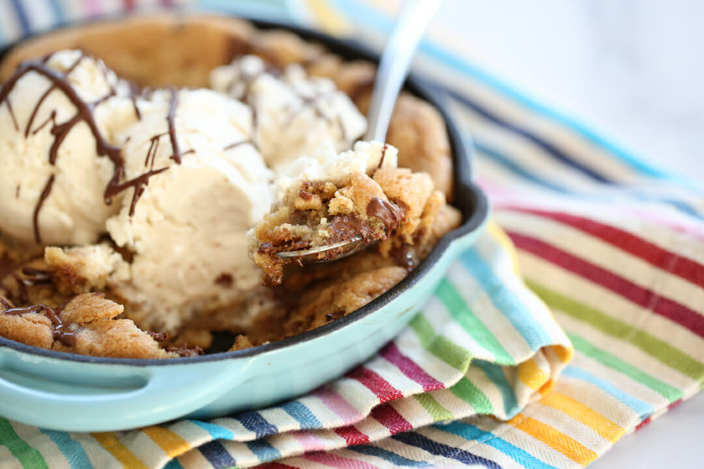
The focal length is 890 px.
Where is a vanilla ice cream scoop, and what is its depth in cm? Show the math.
Pixel: (190, 205)
Edges: (176, 327), (198, 89)
Size in pixels = sqrt((198 - 176)^2 + (327 - 89)^2) = 239 px
Actual size: about 6.2 cm
Depth = focal length * actual size / size in pixels = 890 * 6.2 / 239 = 23.1 cm
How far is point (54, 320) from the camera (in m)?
0.204
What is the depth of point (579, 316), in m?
0.252
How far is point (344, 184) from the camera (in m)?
0.208
